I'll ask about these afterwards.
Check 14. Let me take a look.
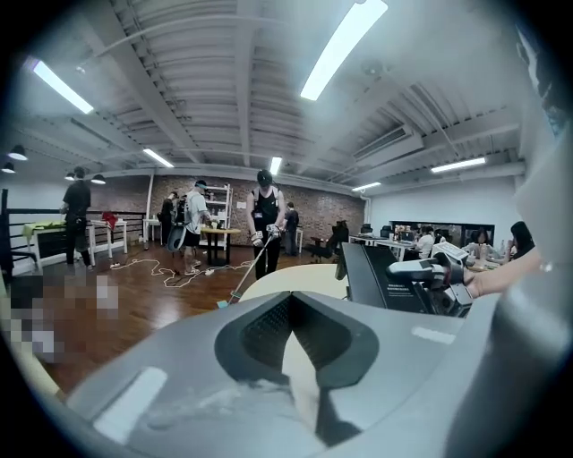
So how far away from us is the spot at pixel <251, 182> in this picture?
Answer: 4.43 m
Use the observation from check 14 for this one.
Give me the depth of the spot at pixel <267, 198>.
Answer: 1.59 m
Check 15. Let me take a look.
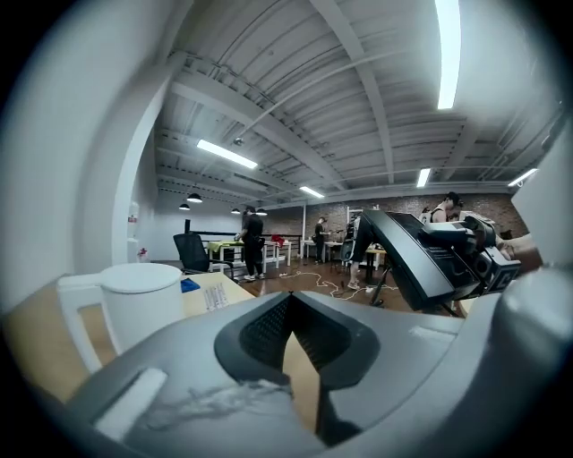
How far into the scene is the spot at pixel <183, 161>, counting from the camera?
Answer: 3.13 m
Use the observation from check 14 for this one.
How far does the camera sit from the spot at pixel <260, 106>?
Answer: 1.83 m
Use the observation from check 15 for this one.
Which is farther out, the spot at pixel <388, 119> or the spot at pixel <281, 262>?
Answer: the spot at pixel <281, 262>
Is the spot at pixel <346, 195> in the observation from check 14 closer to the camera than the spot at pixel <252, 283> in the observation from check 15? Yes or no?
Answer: no
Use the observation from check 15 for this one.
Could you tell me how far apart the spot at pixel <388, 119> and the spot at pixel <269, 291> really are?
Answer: 3.55 m
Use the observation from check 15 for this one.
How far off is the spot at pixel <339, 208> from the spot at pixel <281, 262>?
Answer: 2.89 m
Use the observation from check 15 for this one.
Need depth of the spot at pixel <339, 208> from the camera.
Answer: 4.85 m
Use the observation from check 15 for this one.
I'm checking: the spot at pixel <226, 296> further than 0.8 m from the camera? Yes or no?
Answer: no
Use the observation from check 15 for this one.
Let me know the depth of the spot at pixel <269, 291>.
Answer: 2.20 m
